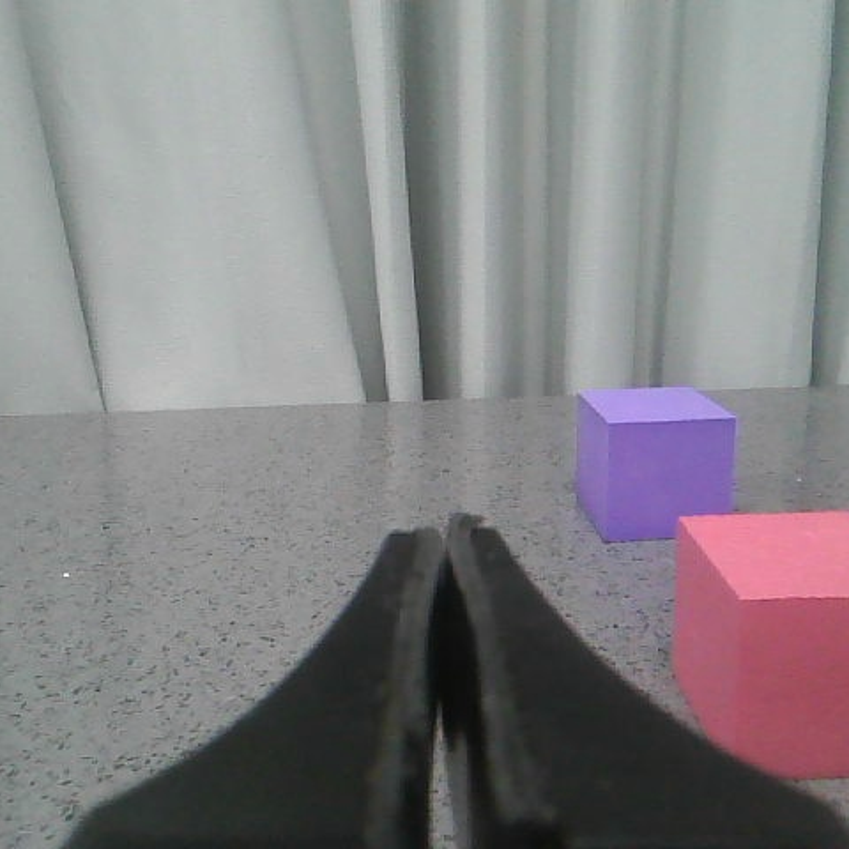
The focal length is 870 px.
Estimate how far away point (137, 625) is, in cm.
35.2
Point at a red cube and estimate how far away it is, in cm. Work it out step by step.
Location: (812, 646)
Edge pixels: (812, 512), (812, 777)
Apparent span = 777 − 512 = 265 px
Physical span ≈ 8.2 cm
Distance = focal length × physical span ÷ apparent span = 870 × 8.2 ÷ 265 = 26.9 cm
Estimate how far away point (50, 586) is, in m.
0.387
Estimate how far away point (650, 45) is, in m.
0.638
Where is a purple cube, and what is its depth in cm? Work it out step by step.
Location: (655, 460)
Edge pixels: (577, 465), (734, 465)
Apparent span = 734 − 577 = 157 px
Physical span ≈ 8.0 cm
Distance = focal length × physical span ÷ apparent span = 870 × 8.0 ÷ 157 = 44.3 cm
